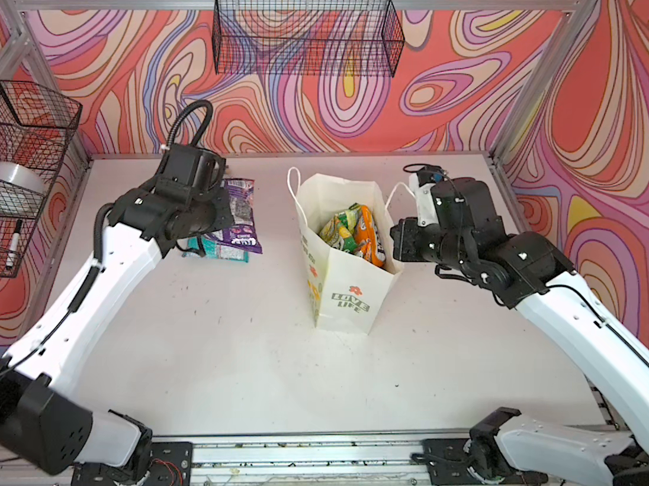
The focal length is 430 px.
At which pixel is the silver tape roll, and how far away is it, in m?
(16, 178), 0.749 m
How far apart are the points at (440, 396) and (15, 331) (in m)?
0.893
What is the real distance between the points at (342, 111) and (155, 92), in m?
0.497
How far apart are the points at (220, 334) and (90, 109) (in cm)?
68.6
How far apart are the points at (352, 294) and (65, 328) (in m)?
0.514
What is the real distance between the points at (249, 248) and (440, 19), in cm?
68.8
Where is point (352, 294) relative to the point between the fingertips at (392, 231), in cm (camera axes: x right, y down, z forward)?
-6.2, 11.9, 4.5
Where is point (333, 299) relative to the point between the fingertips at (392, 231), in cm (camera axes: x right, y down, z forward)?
-9.2, 13.5, 7.0
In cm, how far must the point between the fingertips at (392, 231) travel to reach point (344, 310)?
19.4
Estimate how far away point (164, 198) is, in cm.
53.4
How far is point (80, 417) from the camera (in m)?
0.443
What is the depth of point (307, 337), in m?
0.903
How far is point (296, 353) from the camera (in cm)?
88.2
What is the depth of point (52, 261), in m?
1.071
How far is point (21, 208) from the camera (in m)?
0.751
